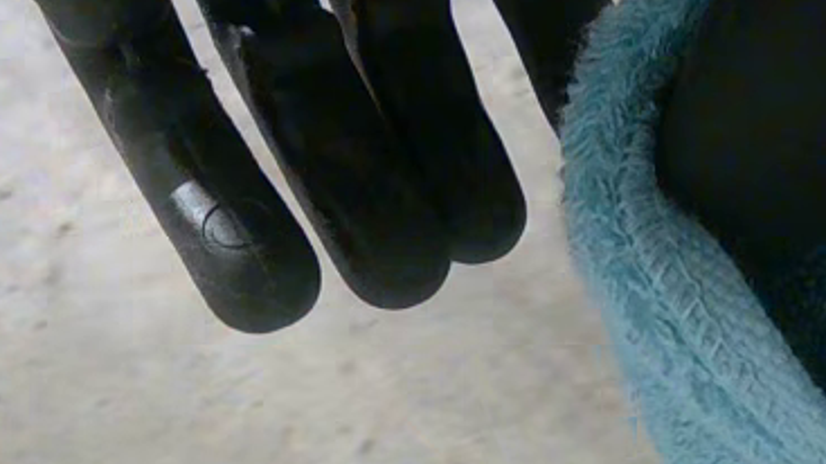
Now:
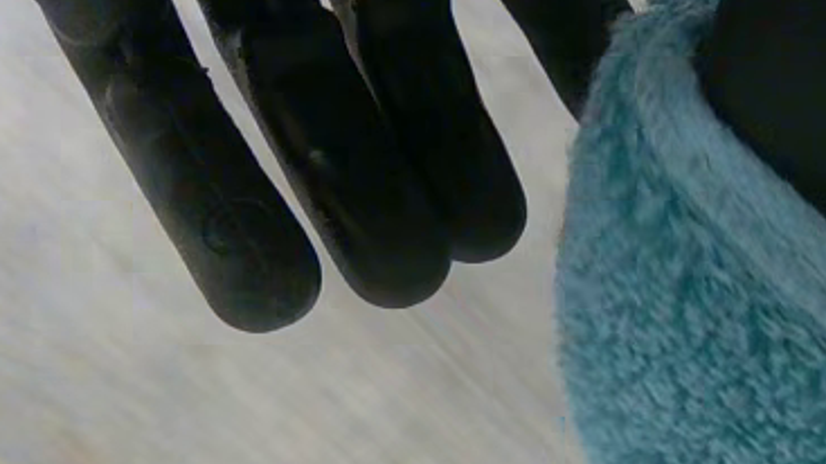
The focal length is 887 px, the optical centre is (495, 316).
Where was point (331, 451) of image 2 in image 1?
out of view
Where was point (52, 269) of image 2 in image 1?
out of view
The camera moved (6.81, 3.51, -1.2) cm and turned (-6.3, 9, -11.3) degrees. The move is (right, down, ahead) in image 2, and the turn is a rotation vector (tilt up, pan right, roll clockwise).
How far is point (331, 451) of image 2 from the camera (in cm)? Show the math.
In image 1: out of view, so can't triangulate
Estimated depth ≈ 65.0 cm
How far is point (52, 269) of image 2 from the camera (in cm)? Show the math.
In image 1: out of view, so can't triangulate
Estimated depth ≈ 63.4 cm
